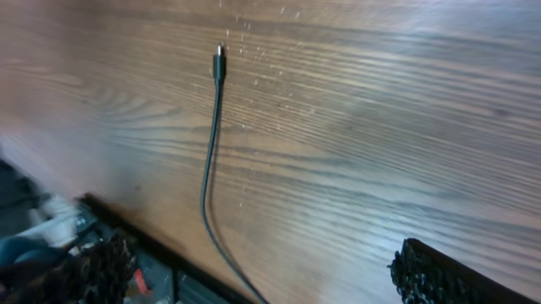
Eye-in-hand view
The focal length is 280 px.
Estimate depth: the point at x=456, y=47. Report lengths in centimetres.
Around 15.3 centimetres.
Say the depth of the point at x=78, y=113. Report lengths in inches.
Around 16.1 inches.
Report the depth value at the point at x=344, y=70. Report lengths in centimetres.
Around 18.9 centimetres.
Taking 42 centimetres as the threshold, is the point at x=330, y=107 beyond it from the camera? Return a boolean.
False
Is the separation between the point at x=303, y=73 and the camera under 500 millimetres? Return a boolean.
True
